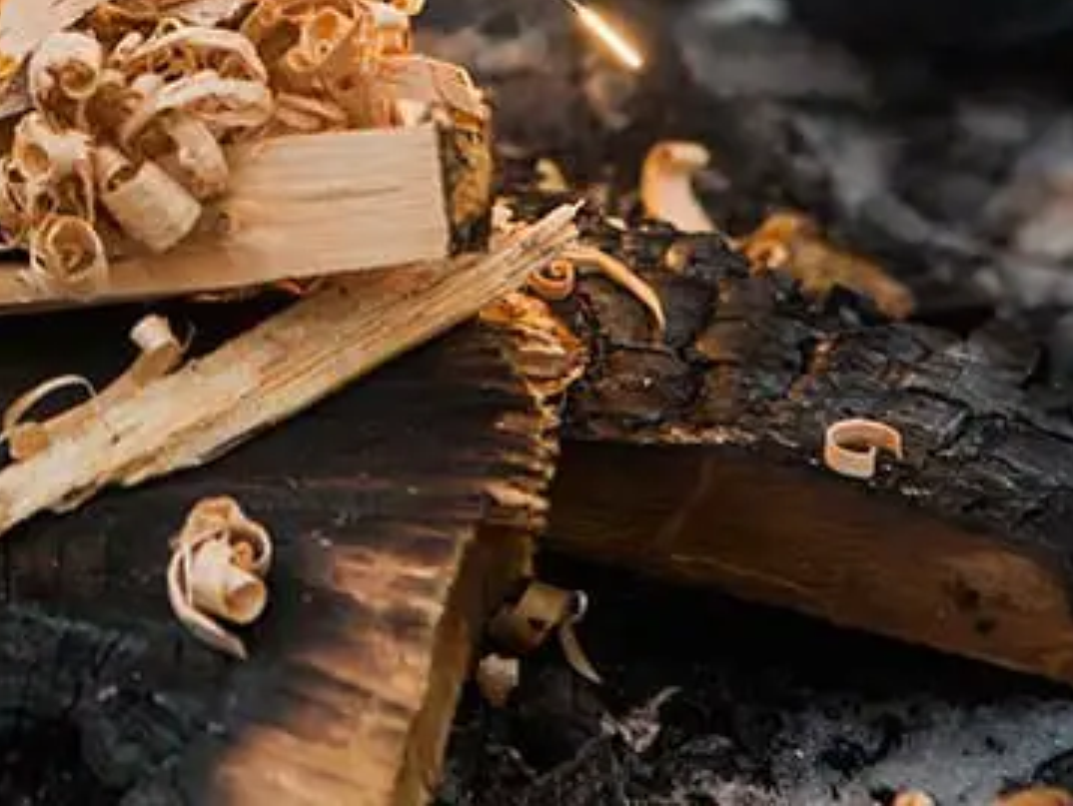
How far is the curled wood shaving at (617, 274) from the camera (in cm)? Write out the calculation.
Edges: (533, 275), (666, 321)
Physical span: about 2.5 cm
Apparent span = sqrt((666 - 533)^2 + (321 - 275)^2) = 141 px
Focal length: about 5070 px
Distance from the camera = focal length * physical span / apparent span = 5070 * 2.5 / 141 = 89.9 cm
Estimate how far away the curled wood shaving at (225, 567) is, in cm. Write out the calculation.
Edges: (228, 496), (228, 655)
Physical span: about 2.6 cm
Apparent span = 655 - 496 = 159 px
Distance from the camera = focal length * physical span / apparent span = 5070 * 2.6 / 159 = 82.9 cm
